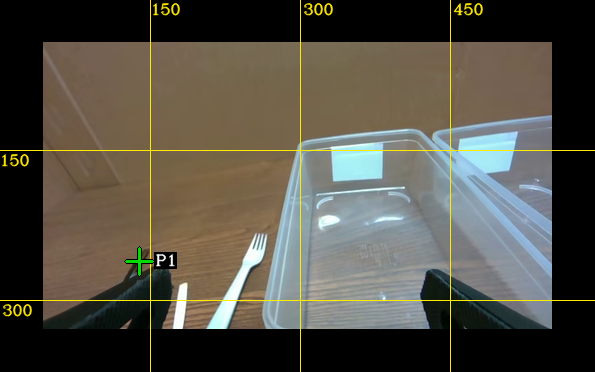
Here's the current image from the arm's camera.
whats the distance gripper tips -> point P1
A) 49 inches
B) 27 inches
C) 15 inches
C
